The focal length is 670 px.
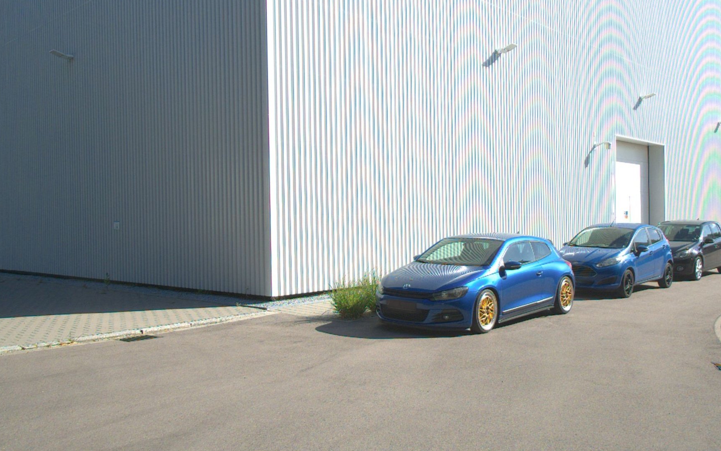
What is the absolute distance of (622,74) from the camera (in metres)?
25.1

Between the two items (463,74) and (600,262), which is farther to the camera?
(463,74)

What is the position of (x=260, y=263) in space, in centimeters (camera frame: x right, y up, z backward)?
(-197, -70, -1324)

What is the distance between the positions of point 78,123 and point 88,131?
68 centimetres

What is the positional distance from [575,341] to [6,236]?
794 inches

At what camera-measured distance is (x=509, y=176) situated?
19280mm

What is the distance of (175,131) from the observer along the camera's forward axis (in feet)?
50.2

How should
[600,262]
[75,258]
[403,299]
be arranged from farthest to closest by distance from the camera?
[75,258] > [600,262] > [403,299]

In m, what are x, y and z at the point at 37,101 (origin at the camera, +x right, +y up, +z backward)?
(-9.84, 3.60, -20.65)

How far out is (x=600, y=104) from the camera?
23711 mm

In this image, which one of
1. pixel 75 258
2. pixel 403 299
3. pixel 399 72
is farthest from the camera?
pixel 75 258

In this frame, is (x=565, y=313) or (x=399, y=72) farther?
(x=399, y=72)

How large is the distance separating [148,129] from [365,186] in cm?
548

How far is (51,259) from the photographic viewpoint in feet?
66.0

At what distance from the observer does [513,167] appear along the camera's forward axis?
1944 cm

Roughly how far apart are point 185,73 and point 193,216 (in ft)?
9.93

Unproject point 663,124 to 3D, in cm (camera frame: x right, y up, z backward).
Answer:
(1282, 406, -2814)

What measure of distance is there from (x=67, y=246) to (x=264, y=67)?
9.75 metres

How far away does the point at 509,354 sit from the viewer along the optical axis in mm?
8201

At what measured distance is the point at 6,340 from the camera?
9734 millimetres

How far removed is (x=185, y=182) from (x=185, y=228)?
0.98m

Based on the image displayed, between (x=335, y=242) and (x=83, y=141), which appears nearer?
(x=335, y=242)

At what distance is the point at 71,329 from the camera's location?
10.5 m
